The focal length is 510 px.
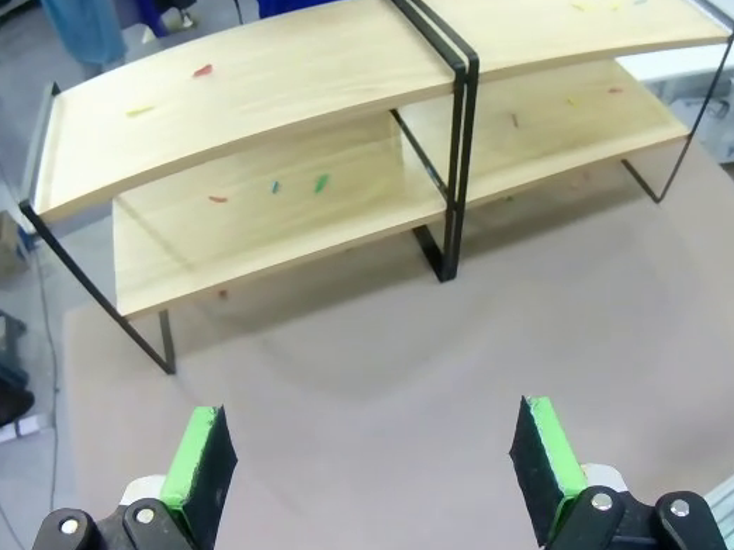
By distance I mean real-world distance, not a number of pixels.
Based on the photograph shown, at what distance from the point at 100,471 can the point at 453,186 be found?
0.581 meters

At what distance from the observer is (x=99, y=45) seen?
2275 mm

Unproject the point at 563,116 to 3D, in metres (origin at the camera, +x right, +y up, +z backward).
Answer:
(0.273, 0.221, -0.653)

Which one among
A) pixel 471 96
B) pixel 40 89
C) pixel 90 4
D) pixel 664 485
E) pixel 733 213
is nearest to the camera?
pixel 471 96

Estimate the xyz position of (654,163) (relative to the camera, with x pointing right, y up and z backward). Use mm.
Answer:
(517, 201, -805)

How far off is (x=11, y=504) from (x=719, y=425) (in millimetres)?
1967

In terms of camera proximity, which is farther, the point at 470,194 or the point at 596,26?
the point at 470,194

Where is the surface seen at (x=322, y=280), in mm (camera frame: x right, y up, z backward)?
(-63, -8, -726)

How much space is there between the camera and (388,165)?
62.1 centimetres

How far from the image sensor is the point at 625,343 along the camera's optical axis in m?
0.639

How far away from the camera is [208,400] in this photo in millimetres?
638

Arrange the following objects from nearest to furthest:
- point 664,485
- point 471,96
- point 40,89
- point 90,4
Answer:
1. point 471,96
2. point 664,485
3. point 90,4
4. point 40,89

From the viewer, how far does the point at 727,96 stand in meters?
1.487

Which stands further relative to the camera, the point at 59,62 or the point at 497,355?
the point at 59,62

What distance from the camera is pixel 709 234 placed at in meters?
0.721

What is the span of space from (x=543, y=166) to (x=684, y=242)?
1.068 feet

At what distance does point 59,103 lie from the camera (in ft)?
1.536

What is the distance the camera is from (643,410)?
0.587 m

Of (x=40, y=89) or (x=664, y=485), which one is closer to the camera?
(x=664, y=485)

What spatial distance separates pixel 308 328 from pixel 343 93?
0.353 metres

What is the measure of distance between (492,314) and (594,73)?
0.413 m

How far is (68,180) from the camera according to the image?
0.403 metres

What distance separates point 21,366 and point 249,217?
1549 mm
